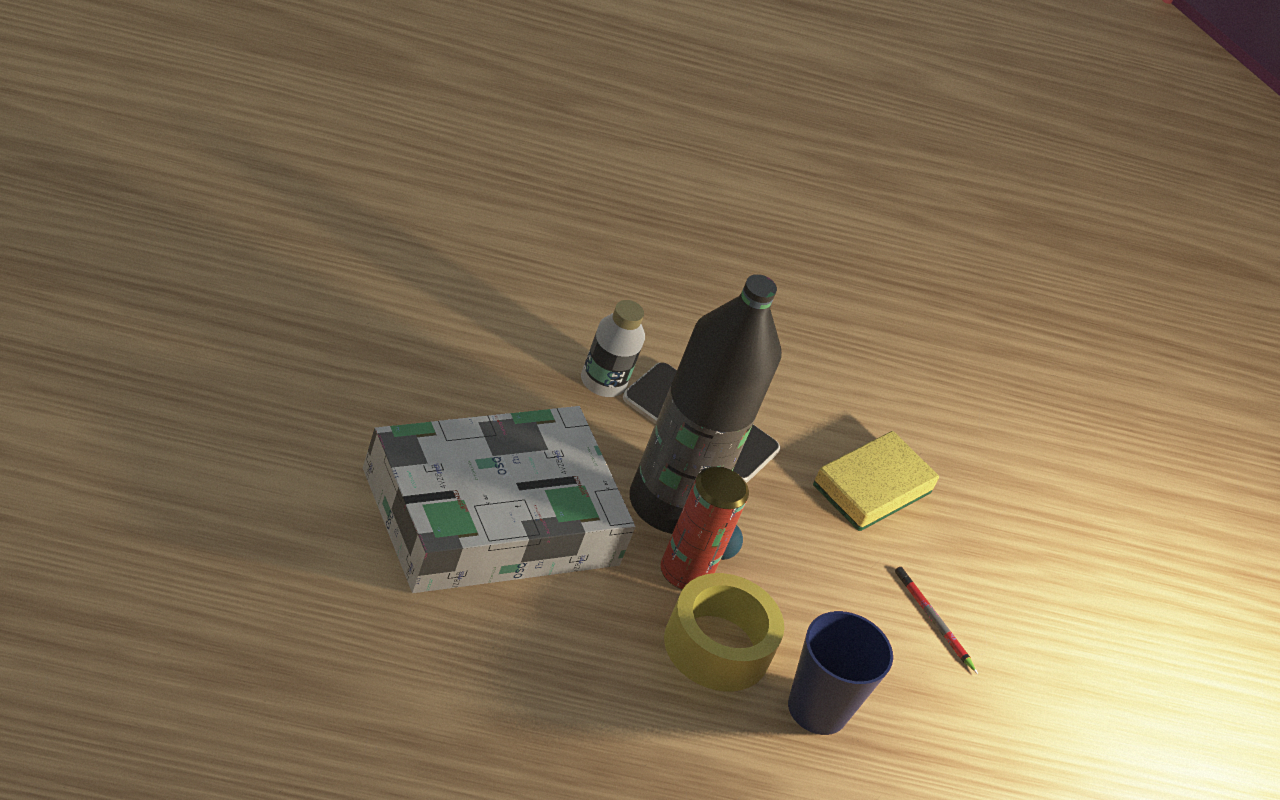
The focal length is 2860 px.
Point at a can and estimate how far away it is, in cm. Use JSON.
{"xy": [704, 525], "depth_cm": 273.2}
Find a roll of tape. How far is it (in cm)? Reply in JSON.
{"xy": [712, 655], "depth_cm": 269.6}
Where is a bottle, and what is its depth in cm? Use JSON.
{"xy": [614, 350], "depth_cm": 290.9}
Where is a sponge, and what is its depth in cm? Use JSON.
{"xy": [875, 480], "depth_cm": 294.0}
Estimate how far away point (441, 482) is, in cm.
273.2
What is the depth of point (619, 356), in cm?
291.4
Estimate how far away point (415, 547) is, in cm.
269.0
